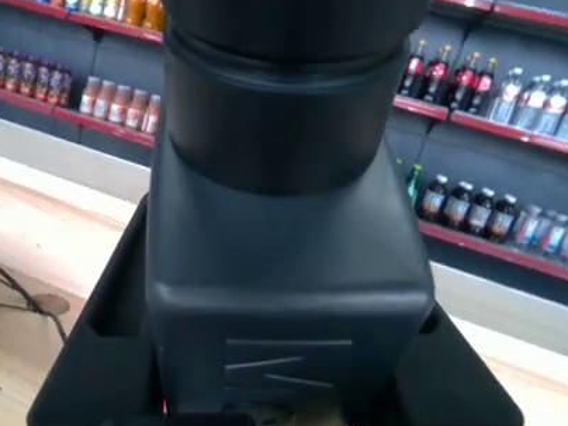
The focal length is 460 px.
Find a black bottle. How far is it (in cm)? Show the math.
Pixel: (480, 208)
Endpoints: (473, 233), (487, 189)
Apparent span = sqrt((487 - 473)^2 + (233 - 189)^2) = 46 px
Actual span: about 16.1 cm
Distance = focal length * actual span / apparent span = 460 * 16.1 / 46 = 161.0 cm
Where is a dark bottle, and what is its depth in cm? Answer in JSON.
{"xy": [436, 69], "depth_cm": 155.9}
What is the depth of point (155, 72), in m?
1.93
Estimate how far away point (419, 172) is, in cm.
165.6
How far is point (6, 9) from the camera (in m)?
1.90
